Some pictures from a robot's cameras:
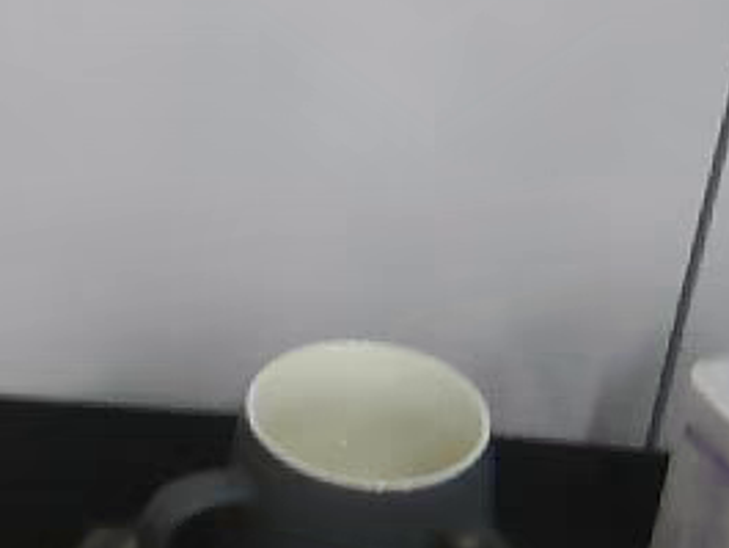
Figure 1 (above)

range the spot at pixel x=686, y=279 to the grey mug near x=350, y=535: 20.7 centimetres
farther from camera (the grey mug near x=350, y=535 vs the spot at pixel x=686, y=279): the spot at pixel x=686, y=279
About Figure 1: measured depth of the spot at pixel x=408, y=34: 49.2 centimetres
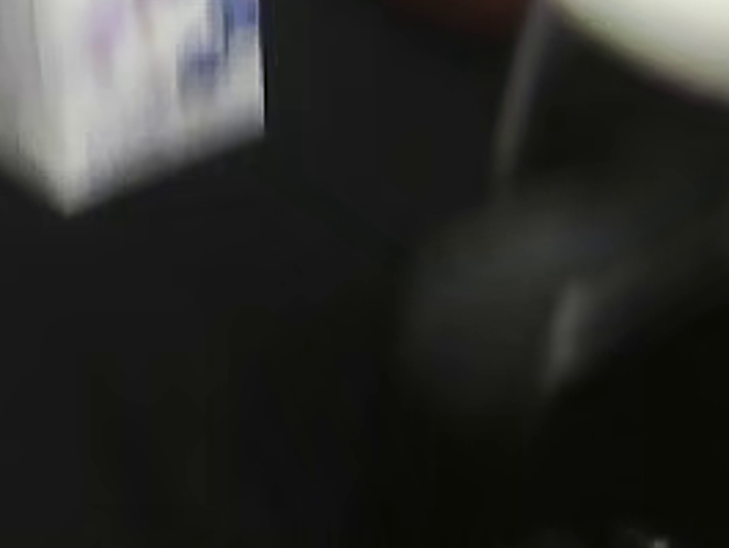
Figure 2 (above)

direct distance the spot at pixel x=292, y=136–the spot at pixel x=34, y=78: 5.8 centimetres
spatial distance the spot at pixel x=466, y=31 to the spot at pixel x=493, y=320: 22.7 centimetres
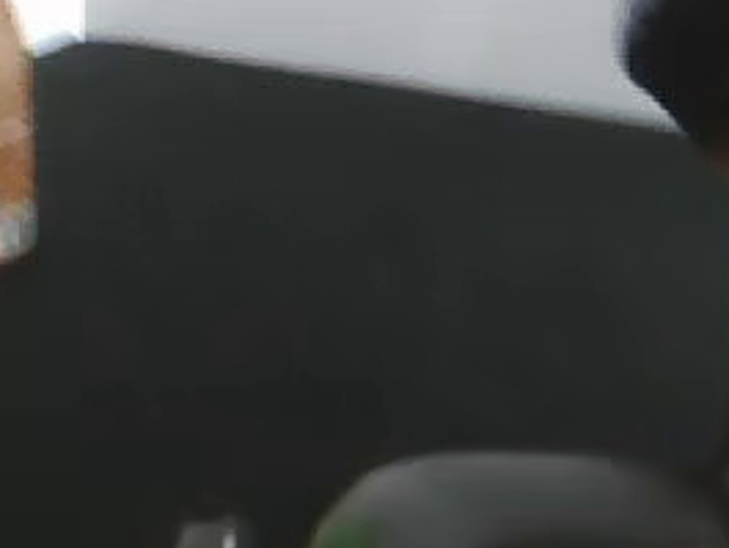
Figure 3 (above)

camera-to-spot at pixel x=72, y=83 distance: 65.2 centimetres
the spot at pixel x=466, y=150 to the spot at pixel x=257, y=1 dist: 16.2 centimetres
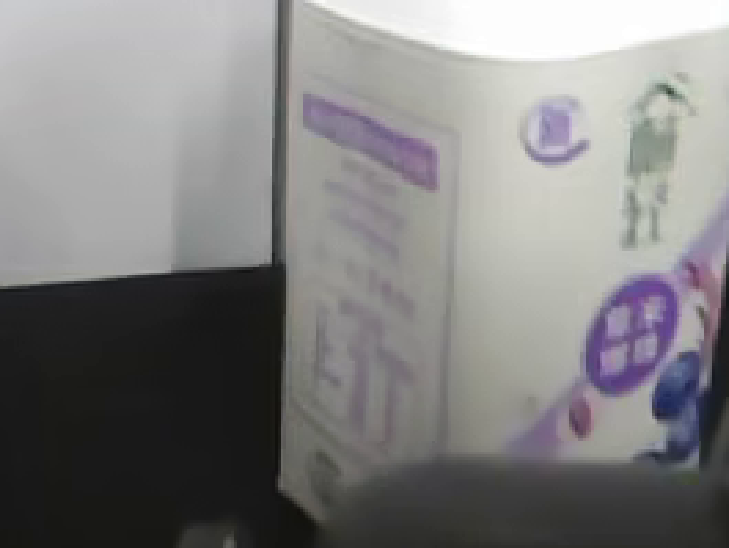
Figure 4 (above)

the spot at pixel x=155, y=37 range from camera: 29.4 centimetres
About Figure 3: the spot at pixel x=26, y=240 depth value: 48.1 centimetres
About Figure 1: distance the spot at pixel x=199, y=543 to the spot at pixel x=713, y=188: 23.6 centimetres
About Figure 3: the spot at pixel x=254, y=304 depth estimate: 46.6 centimetres
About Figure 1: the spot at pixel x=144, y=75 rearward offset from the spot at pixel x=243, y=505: 8.1 centimetres
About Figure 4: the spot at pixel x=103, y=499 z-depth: 23.3 centimetres
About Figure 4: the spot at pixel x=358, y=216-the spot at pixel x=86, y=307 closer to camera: the spot at pixel x=358, y=216
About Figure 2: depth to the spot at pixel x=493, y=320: 11.9 centimetres
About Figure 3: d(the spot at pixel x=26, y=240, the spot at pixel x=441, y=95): 27.3 centimetres
